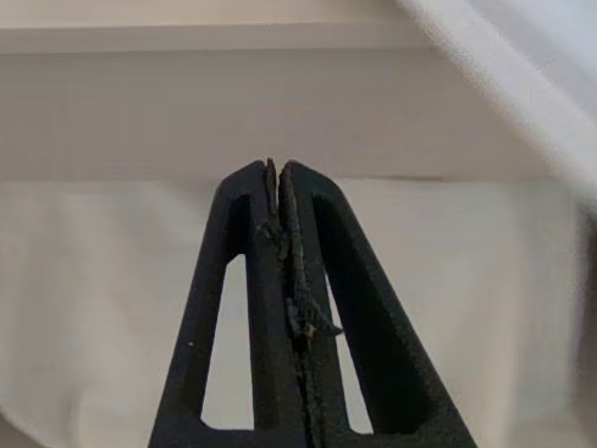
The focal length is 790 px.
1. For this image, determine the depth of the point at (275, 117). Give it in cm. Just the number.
40.9
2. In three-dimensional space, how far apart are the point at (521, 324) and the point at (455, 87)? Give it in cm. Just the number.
32.2
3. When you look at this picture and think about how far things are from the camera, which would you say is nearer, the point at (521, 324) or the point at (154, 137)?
point at (154, 137)
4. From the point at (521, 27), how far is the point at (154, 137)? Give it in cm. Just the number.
21.2
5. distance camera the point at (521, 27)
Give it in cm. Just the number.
26.5
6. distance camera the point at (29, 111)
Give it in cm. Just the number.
39.4
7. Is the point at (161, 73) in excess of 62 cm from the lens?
no
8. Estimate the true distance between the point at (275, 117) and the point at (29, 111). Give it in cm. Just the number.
12.7
